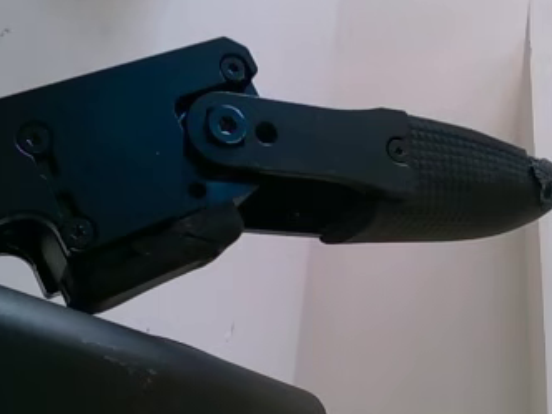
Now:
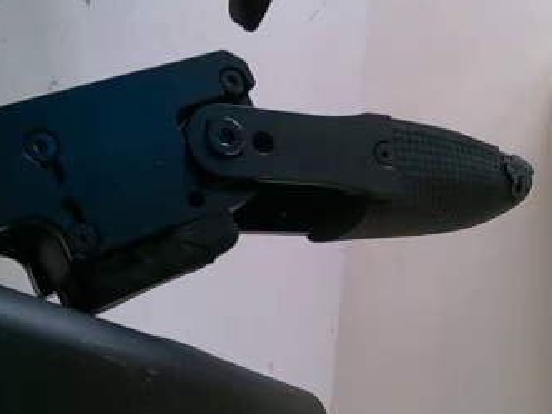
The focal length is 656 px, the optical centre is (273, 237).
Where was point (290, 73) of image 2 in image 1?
[257, 40]
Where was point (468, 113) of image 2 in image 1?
[439, 90]
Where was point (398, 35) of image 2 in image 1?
[372, 10]
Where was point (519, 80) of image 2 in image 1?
[491, 58]
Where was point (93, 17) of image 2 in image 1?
out of view
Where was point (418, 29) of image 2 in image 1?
[392, 4]
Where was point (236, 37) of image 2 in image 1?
out of view
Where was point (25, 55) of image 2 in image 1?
out of view
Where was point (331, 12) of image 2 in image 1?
out of view
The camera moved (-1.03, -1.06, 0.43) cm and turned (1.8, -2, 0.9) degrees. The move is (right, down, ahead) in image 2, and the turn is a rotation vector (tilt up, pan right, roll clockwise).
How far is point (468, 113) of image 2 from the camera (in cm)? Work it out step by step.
Match in image 1: (439, 90)
Lens distortion: small
With the camera's turn undone = (439, 90) rotated by (-1.8, 2, -0.9) degrees = (460, 107)
Shift in x = 460 - 468 = -8 px, too small to triangulate
Depth by eye ≈ 104.7 cm
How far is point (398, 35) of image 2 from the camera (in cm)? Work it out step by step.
Match in image 1: (372, 10)
Lens distortion: small
With the camera's turn undone = (372, 10) rotated by (-1.8, 2, -0.9) degrees = (391, 30)
Shift in x = 391 - 398 = -7 px, too small to triangulate
Depth by eye ≈ 113.0 cm
